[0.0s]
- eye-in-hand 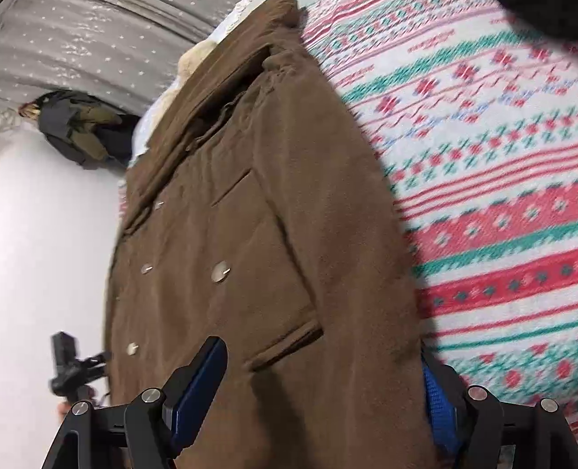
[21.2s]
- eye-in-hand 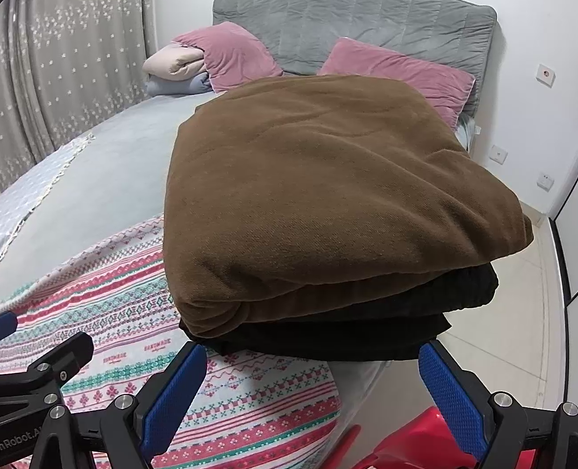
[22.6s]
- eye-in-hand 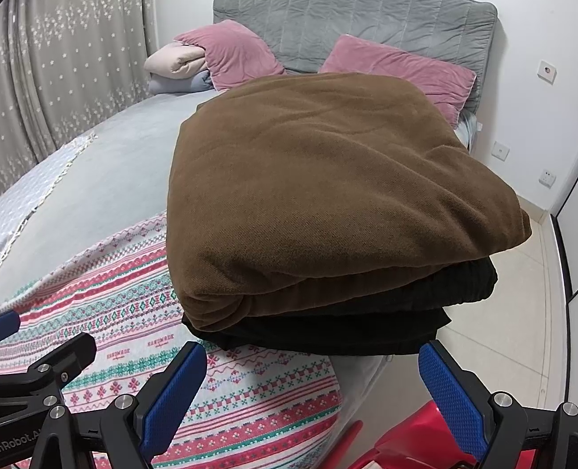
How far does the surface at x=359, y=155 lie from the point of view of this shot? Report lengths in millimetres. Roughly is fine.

about 186 mm

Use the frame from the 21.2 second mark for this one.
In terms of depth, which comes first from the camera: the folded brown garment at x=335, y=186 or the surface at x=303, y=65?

the folded brown garment at x=335, y=186

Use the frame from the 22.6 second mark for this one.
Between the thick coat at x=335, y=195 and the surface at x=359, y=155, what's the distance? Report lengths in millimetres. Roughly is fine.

about 48 mm

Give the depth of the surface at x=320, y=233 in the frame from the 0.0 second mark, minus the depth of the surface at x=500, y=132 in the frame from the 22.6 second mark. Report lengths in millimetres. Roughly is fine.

-949 mm

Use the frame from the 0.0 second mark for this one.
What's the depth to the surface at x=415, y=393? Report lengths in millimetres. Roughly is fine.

about 73 mm

